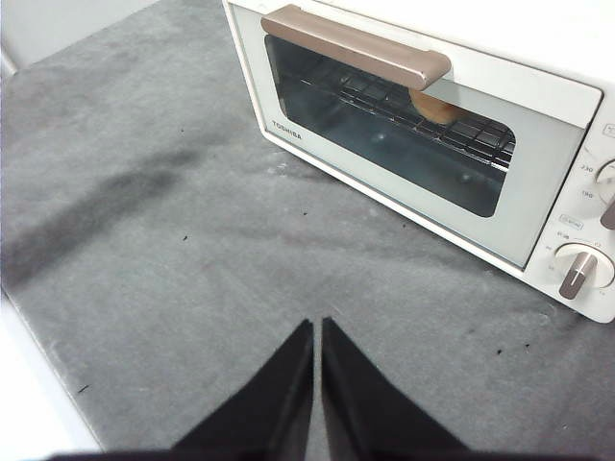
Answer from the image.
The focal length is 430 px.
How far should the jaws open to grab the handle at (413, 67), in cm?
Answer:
roughly 2.5 centimeters
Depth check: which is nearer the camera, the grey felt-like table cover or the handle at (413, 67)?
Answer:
It looks like the handle is nearer.
